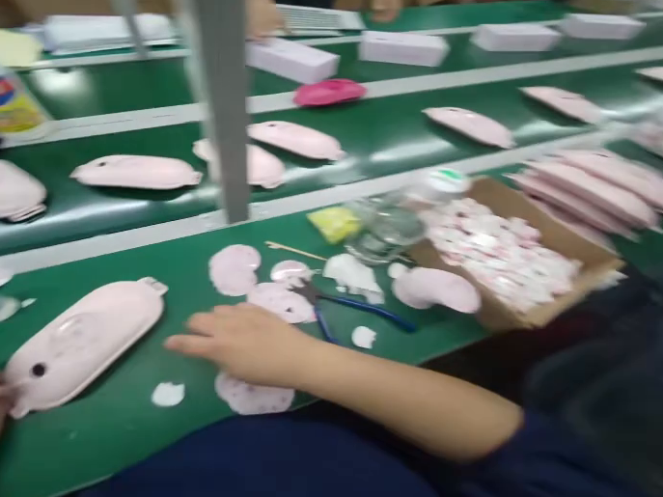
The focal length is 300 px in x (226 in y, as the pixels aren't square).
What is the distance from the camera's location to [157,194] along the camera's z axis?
1.483 feet

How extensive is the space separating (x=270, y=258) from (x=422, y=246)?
206 mm

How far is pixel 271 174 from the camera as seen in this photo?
0.502 meters

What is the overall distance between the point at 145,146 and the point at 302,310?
1.869 ft

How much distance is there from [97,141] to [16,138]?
14.2cm

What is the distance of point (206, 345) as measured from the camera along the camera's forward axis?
28.0cm

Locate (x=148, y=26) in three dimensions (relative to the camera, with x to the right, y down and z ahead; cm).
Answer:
(-36.1, -59.0, 48.9)

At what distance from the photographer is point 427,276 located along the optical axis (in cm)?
44.2

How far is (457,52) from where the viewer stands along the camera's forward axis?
1188mm

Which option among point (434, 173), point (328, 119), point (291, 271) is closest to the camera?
point (434, 173)

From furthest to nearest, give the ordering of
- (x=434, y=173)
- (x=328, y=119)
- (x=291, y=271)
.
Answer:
(x=328, y=119) > (x=291, y=271) > (x=434, y=173)

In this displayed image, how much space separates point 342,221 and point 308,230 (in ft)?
0.172

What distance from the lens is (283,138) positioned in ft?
1.785

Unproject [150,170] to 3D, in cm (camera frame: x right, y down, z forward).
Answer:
(-29.6, -16.8, 43.6)

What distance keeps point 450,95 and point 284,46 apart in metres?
0.516

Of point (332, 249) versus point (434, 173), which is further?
point (332, 249)

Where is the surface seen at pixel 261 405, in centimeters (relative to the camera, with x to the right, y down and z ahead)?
(-7.7, 21.9, 33.9)

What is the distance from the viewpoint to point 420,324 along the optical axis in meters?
0.427

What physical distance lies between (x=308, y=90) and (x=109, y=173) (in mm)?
513

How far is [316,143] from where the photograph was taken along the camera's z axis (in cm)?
56.7

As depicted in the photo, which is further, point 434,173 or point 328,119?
point 328,119

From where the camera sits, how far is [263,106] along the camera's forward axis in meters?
0.611
